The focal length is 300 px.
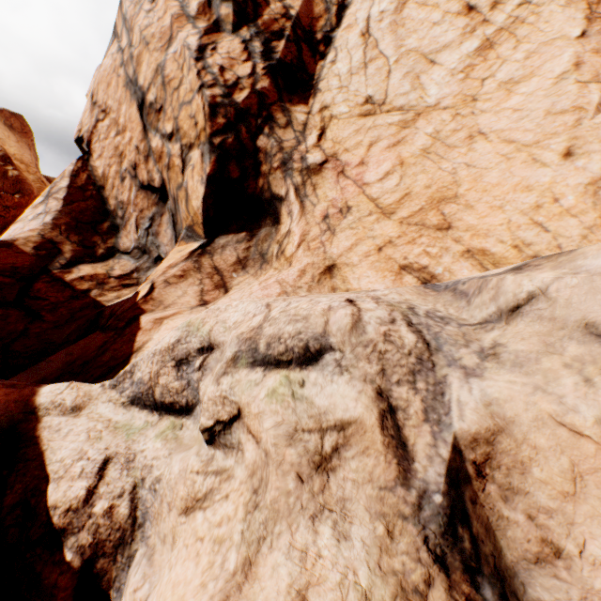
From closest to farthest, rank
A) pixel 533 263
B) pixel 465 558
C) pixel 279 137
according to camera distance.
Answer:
pixel 465 558 → pixel 533 263 → pixel 279 137

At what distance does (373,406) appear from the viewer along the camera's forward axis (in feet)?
8.08

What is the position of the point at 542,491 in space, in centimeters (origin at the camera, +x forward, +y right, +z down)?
(181, 146, 115)

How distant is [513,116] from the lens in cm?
829

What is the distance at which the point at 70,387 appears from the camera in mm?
5641

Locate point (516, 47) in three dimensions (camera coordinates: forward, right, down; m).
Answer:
(9.43, 6.79, -7.94)

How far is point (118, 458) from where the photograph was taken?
4508mm

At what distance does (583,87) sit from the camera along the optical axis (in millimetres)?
7496

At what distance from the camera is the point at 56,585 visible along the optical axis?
3.57 metres

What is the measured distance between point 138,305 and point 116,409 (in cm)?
434

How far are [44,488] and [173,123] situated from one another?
13531 millimetres

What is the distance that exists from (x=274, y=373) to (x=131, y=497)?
2.98 m

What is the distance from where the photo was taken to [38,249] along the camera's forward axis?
13.8m

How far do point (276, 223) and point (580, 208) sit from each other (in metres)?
8.85

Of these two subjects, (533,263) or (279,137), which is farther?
(279,137)

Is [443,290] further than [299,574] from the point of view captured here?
Yes

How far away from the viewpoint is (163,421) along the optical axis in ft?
16.3

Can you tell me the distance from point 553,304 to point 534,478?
45.2 inches

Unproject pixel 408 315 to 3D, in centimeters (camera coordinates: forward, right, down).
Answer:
(282, 102, 15)

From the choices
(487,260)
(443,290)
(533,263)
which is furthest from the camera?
(487,260)

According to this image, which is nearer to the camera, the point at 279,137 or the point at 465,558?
the point at 465,558

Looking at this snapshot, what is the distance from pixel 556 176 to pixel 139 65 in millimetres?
17515

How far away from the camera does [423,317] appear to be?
9.20 ft
